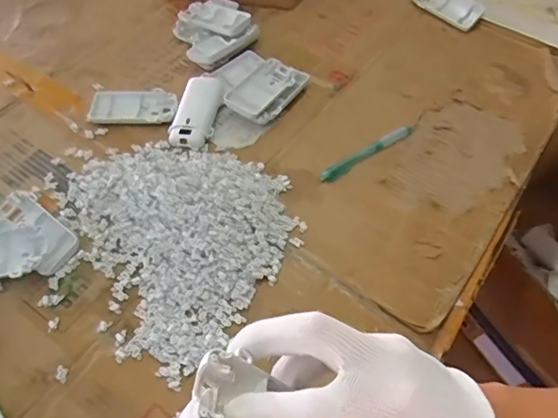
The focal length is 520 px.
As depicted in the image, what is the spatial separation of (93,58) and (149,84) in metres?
0.090

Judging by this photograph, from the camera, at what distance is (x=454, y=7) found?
69.1 centimetres

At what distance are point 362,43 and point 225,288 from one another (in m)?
0.373

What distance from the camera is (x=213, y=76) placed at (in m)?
0.607

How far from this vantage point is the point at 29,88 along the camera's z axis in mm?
611

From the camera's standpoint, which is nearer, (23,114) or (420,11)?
(23,114)

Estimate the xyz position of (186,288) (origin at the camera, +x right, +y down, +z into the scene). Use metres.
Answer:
(-0.082, 0.071, 0.463)

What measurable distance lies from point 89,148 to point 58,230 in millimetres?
113

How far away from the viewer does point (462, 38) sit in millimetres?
679

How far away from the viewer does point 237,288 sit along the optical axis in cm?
46.6

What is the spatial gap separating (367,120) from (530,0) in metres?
0.325

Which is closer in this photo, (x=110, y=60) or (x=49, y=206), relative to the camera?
(x=49, y=206)

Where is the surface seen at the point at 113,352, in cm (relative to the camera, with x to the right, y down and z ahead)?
(-14.1, 12.2, 43.9)

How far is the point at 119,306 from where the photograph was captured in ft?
1.514

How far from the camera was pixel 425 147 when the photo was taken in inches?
22.65

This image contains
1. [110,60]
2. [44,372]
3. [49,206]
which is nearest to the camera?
[44,372]

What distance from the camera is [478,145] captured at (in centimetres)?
58.0

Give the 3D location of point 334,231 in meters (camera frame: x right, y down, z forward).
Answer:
(0.054, 0.023, 0.508)

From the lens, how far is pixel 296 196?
1.742 feet

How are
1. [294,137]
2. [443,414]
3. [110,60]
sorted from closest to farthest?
[443,414]
[294,137]
[110,60]

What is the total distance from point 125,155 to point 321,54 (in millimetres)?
276

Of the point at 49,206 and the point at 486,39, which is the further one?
the point at 486,39

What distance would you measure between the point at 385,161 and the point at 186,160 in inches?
8.37
